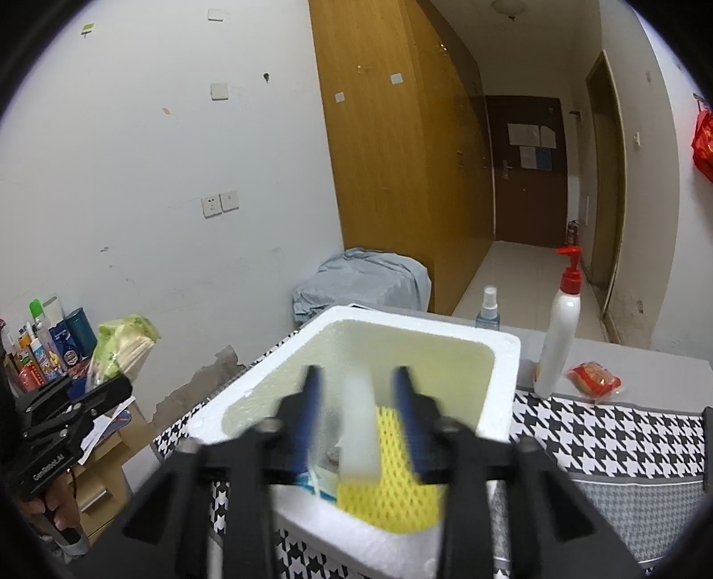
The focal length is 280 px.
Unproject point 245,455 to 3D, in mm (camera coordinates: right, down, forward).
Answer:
(-31, 42, 63)

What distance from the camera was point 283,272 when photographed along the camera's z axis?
1357 mm

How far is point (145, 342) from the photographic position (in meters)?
0.151

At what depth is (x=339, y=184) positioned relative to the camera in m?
1.524

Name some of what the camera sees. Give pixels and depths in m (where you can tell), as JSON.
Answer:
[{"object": "small spray bottle", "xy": [488, 310], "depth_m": 0.334}, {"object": "white pump bottle", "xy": [559, 339], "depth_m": 0.254}, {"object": "red packet", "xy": [595, 381]}, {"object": "yellow mesh sheet", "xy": [397, 495]}, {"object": "white soft strip", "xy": [360, 432]}, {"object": "foam box", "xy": [273, 399]}]

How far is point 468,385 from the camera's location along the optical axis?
0.197 meters

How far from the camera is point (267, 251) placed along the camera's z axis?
4.097ft

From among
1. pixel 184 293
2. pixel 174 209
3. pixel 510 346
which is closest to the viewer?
pixel 510 346

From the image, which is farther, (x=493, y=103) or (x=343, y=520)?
(x=493, y=103)

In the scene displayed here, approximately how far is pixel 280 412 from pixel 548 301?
2407mm

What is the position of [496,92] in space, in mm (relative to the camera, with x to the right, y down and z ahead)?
(1811, -2733, 2401)

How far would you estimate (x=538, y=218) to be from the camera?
9.572ft

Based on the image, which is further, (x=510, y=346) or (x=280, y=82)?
(x=280, y=82)

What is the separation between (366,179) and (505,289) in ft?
5.168

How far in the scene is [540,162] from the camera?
255.6 cm

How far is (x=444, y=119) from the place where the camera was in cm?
135.0

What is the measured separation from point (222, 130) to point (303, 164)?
1.658 ft

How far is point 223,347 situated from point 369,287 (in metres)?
0.727
